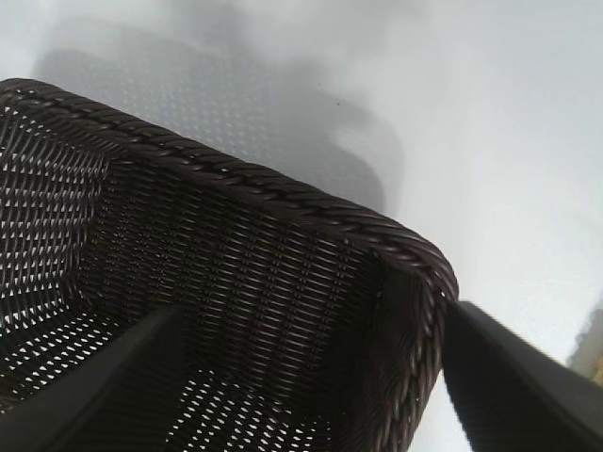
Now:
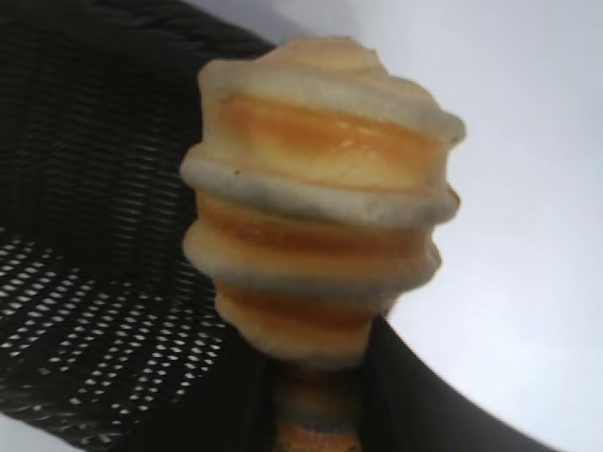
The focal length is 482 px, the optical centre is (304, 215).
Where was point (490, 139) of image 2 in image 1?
[426, 212]
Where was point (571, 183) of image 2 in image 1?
[505, 238]
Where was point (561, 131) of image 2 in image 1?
[485, 195]
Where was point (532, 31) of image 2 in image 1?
[443, 118]
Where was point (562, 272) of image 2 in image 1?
[515, 319]
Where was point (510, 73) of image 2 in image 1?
[431, 155]
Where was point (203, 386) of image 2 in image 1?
on the gripper
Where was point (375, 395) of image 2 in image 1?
on the gripper
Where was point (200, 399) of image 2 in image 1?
on the gripper
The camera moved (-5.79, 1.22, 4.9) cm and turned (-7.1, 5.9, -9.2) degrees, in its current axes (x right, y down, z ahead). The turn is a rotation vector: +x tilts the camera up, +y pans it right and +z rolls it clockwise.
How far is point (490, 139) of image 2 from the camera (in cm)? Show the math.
In image 1: (426, 212)
Lens distortion: small
With the camera's turn undone = (426, 212) rotated by (7.1, -5.9, 9.2) degrees = (379, 168)
Parallax in x = 379 - 490 = -111 px
Pixels from centre = 379 - 304 = 75 px
Depth = (focal length * move right - pixels from centre * move ahead) / parallax = (482 * (-5.79) - 75 * 4.9) / (-111) = (-2790.78 - 367.5) / (-111) = -3158.28 / (-111) = 28.5 cm
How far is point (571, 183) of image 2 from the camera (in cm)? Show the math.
In image 1: (505, 238)
Lens distortion: small
With the camera's turn undone = (505, 238) rotated by (7.1, -5.9, 9.2) degrees = (447, 205)
Parallax in x = 447 - 571 = -124 px
Pixels from centre = 447 - 304 = 143 px
Depth = (focal length * move right - pixels from centre * move ahead) / parallax = (482 * (-5.79) - 143 * 4.9) / (-124) = (-2790.78 - 700.7) / (-124) = -3491.48 / (-124) = 28.2 cm
